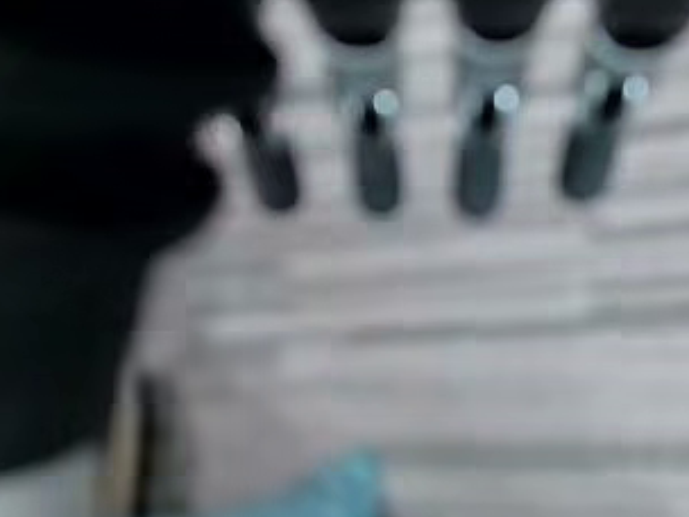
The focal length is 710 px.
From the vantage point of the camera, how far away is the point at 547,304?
0.556m

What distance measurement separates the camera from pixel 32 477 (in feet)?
0.312

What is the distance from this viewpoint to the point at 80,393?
93 mm

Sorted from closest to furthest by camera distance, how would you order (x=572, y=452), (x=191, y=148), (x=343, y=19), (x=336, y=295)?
1. (x=191, y=148)
2. (x=343, y=19)
3. (x=572, y=452)
4. (x=336, y=295)

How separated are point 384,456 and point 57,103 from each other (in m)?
0.552

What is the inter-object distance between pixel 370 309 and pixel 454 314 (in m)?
0.080

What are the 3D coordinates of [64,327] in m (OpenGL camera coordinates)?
(-0.031, -0.008, -0.086)

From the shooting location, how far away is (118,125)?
7.4 centimetres

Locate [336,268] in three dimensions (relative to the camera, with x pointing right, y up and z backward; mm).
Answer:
(-6, -10, -663)

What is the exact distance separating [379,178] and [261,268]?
56.5cm

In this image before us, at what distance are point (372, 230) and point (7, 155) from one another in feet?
1.925

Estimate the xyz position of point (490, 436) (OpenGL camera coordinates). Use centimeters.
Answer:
(11.6, -14.2, -55.1)

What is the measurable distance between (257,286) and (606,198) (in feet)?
1.097

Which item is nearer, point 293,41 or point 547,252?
point 547,252

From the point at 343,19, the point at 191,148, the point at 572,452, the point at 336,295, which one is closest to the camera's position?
the point at 191,148

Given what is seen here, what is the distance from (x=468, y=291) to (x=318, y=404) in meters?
0.168

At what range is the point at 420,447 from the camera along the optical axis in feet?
1.886

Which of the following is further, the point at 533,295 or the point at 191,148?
the point at 533,295

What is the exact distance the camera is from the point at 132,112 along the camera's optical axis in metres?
0.074

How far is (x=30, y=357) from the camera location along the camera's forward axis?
0.085 metres

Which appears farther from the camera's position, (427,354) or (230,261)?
(230,261)

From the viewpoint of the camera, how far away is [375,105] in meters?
0.132

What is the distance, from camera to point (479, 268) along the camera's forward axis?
23.36 inches
